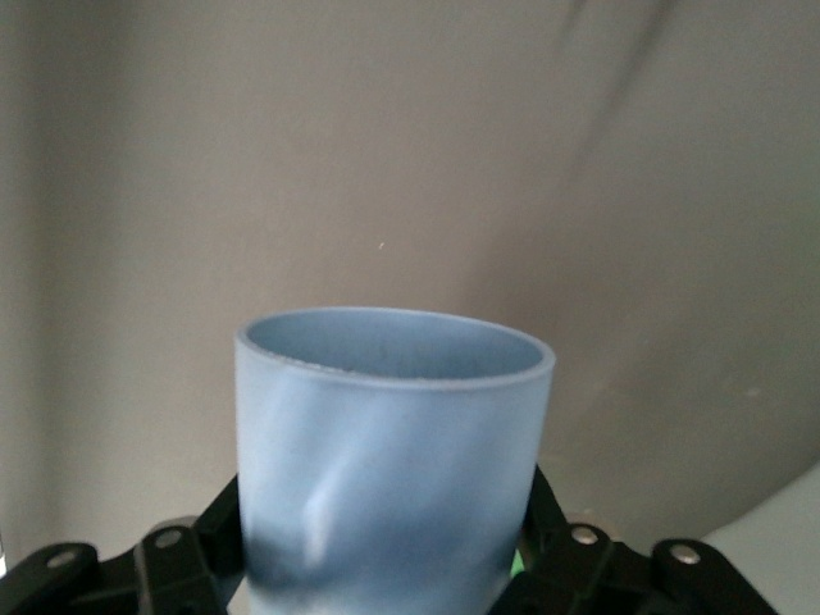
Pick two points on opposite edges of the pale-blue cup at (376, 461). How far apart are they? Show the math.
True span: about 6.8 cm
Edge pixels: (238, 461), (534, 461)
Apparent span = 534 - 238 = 296 px
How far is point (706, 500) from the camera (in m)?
0.782
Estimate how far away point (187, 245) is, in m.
0.591
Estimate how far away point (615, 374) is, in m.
0.651
